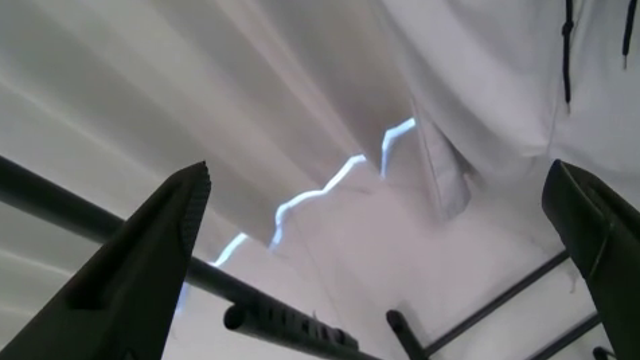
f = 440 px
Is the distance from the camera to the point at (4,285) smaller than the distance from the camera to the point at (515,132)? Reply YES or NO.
NO
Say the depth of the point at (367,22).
~1.041 m
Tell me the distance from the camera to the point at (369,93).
~1.211 m
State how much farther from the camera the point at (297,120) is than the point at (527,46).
~0.789 m
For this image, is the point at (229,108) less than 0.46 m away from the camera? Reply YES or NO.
NO
